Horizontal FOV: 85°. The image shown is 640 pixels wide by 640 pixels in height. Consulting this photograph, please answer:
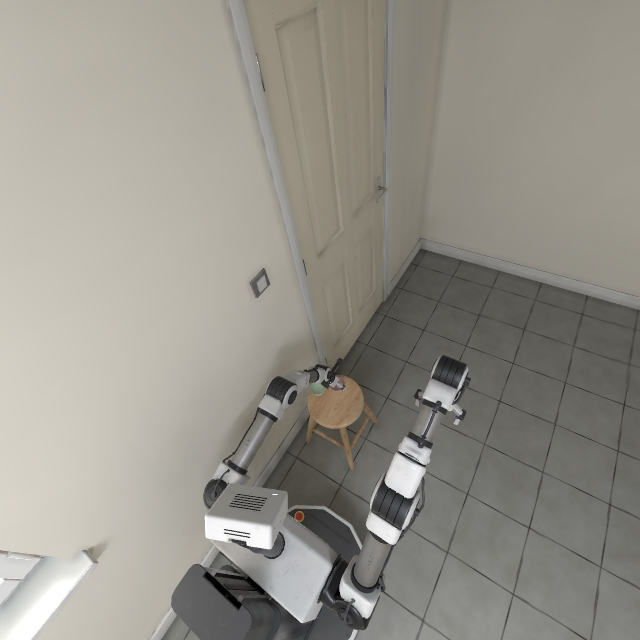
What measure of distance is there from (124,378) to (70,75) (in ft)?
2.272

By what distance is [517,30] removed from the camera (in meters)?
1.730

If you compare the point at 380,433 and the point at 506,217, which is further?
the point at 506,217

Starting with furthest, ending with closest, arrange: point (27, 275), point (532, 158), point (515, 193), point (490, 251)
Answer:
point (490, 251)
point (515, 193)
point (532, 158)
point (27, 275)

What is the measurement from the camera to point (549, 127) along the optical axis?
6.366 ft

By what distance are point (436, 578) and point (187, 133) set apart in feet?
6.719

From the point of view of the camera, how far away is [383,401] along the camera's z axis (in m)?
2.224

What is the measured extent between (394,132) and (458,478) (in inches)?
73.85

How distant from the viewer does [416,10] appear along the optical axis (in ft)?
5.150

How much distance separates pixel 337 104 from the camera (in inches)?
52.44

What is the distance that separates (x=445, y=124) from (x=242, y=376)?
2009 millimetres

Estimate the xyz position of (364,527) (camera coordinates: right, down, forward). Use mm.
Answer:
(231, 1076, 1813)

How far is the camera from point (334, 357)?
2.283 meters

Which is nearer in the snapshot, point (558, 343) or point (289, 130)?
point (289, 130)

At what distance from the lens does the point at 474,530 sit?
5.716ft

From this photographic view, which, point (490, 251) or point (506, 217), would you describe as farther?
point (490, 251)

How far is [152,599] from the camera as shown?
58.41 inches

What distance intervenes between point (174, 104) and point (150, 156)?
133 mm

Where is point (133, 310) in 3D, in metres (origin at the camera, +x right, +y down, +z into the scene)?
(-0.485, -0.025, 0.909)

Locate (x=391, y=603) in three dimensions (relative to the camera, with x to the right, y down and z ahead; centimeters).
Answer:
(33.0, 130.8, 161.3)

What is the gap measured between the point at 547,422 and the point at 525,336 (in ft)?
1.989

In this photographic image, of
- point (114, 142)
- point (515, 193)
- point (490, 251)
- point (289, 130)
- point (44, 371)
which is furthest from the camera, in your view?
point (490, 251)

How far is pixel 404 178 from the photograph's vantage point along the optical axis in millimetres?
2181
